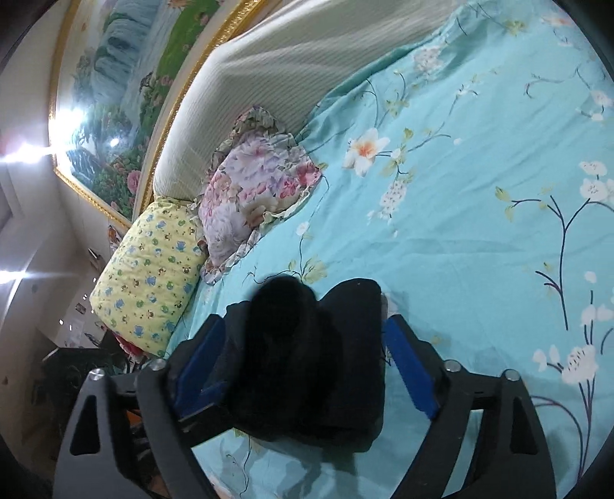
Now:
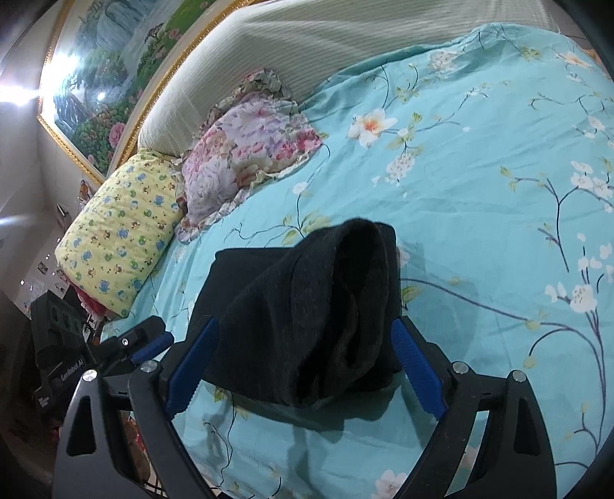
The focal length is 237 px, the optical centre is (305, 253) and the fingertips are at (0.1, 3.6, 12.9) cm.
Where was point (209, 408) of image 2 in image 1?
[232, 443]
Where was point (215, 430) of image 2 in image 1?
[235, 460]
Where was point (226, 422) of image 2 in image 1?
[244, 455]
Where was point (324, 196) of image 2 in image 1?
[322, 238]
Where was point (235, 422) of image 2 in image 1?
[250, 455]
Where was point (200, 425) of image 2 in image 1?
[223, 456]
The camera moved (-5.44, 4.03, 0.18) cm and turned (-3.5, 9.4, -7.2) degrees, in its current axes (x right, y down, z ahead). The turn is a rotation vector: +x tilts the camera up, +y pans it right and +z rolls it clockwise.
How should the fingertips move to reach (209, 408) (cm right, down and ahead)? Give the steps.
Match in image 1: (232, 443)
Lens distortion: too large to triangulate
Depth ≈ 22.9 cm
Right of the camera ≈ -11.8 cm
Down from the camera ≈ 19.2 cm
Offset = (right, down, depth) - fingertips = (-11.8, 19.2, 22.9) - (0.1, 3.6, 12.9) = (-11.9, 15.6, 10.0) cm
Would closing now pinch that exact spot? no
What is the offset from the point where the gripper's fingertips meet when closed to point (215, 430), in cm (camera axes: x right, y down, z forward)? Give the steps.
Match in image 1: (235, 460)
Lens distortion: too large to triangulate
Depth ≈ 20.3 cm
Right of the camera ≈ -10.5 cm
Down from the camera ≈ 20.6 cm
Offset = (right, down, depth) - fingertips = (-10.5, 20.6, 20.3) - (0.1, 3.6, 12.9) = (-10.6, 17.0, 7.4) cm
Would closing now pinch that exact spot? no
